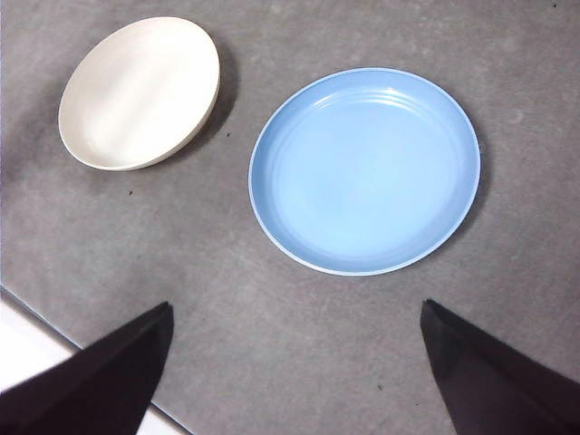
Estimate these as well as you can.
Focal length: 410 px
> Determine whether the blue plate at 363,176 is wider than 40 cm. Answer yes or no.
no
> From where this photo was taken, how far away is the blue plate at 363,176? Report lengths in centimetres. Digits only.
37.6
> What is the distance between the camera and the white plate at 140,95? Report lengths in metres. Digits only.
0.482
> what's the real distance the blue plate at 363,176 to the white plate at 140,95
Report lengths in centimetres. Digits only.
28.7
